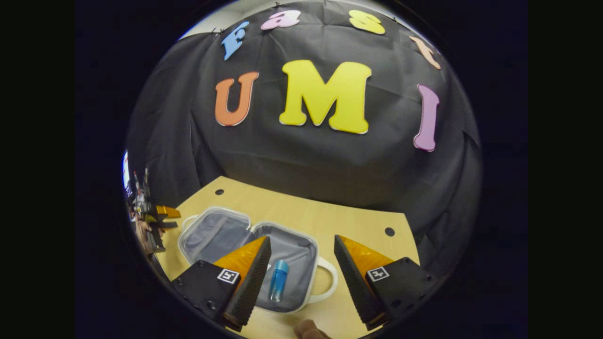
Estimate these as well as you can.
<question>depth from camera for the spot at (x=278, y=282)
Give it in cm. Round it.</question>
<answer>Around 30 centimeters.</answer>
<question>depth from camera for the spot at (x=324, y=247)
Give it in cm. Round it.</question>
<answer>Around 47 centimeters.</answer>
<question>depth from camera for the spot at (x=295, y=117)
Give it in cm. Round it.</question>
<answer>Around 56 centimeters.</answer>
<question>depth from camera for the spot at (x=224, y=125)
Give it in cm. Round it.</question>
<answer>Around 66 centimeters.</answer>
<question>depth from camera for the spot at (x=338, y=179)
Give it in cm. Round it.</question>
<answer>Around 65 centimeters.</answer>
